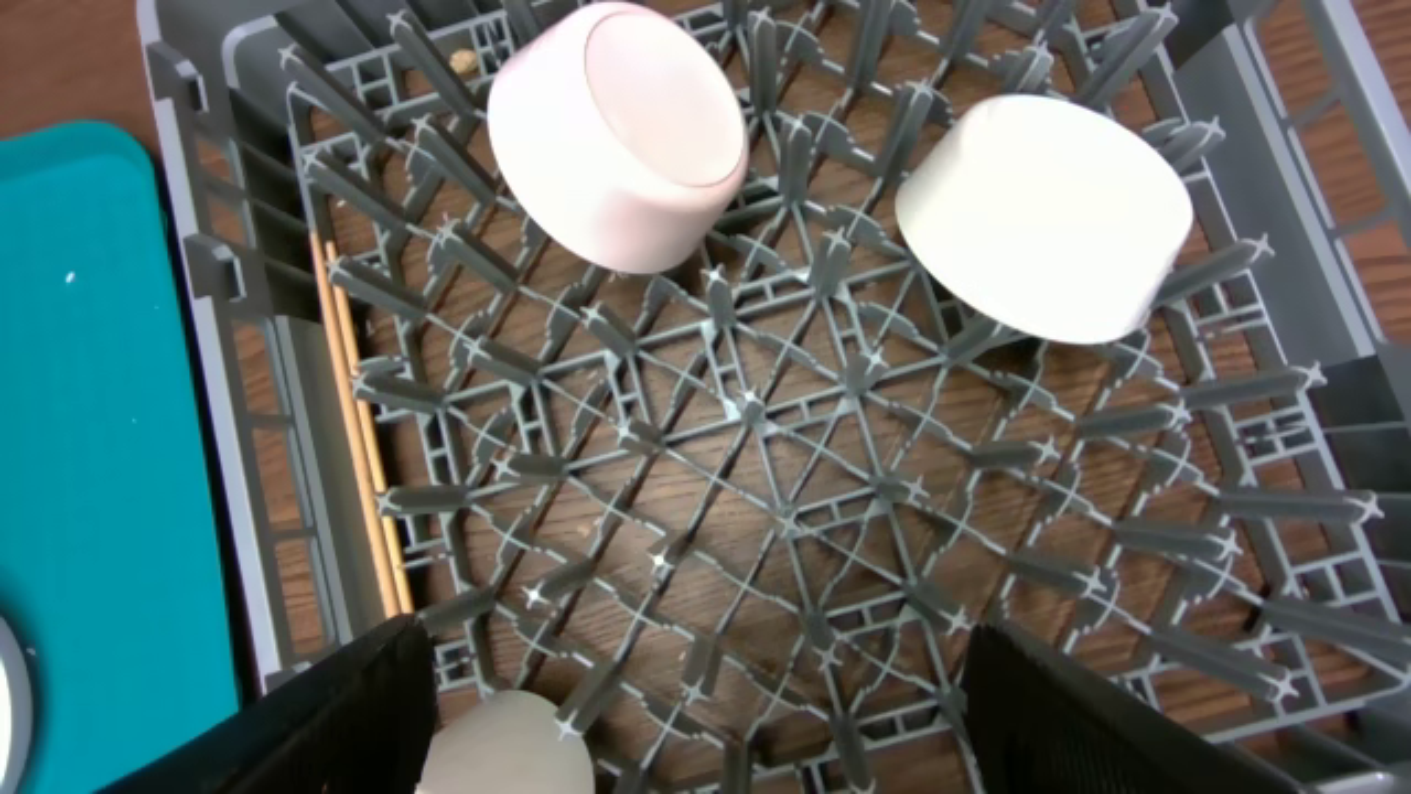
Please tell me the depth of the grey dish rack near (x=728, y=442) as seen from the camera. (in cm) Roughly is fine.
37 cm from the camera.

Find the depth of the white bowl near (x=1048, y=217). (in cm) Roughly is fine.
27 cm.

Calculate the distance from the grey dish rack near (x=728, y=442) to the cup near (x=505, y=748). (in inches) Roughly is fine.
Looks like 7 in.

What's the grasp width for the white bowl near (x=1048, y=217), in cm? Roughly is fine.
Roughly 10 cm.

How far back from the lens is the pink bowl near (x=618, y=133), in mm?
Roughly 277 mm from the viewpoint.

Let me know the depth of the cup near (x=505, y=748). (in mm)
It's roughly 287 mm from the lens.

